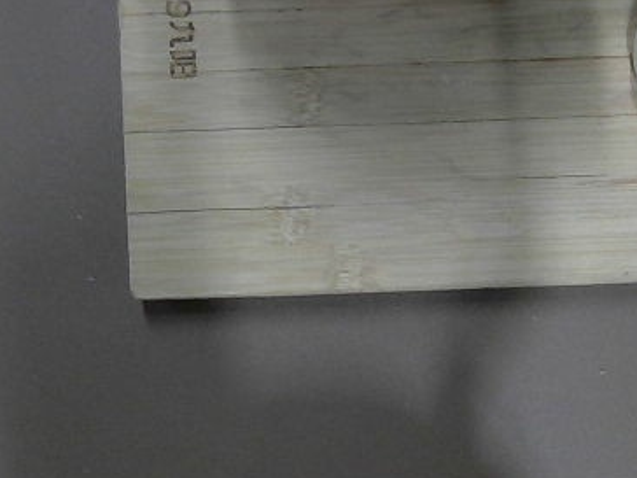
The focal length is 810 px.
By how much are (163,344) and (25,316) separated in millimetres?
57

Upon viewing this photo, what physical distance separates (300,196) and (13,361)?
13.6 cm

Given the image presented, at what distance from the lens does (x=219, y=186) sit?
31.2 centimetres

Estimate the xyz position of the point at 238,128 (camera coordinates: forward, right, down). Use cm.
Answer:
(31.0, -3.1, -4.2)

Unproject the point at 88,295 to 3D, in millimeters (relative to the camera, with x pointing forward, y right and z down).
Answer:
(333, -93, 22)

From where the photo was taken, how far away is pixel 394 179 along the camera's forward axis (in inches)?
12.16

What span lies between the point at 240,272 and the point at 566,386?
0.453ft

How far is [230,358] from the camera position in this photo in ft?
1.090

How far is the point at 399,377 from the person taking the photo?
329 mm

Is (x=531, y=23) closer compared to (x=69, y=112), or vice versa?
(x=531, y=23)

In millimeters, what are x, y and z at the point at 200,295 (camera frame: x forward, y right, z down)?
(316, -45, 21)

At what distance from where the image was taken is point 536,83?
30.4 centimetres

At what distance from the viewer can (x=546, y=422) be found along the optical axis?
0.328 meters

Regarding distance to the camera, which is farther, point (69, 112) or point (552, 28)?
point (69, 112)

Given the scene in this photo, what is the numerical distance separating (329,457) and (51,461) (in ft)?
0.370

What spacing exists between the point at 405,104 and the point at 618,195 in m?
0.089

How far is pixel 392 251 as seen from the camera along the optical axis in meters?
0.311

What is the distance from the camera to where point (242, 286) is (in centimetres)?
31.5

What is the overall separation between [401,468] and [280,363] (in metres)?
0.065

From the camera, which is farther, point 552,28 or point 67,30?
point 67,30

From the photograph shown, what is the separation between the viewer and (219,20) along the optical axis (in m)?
0.307
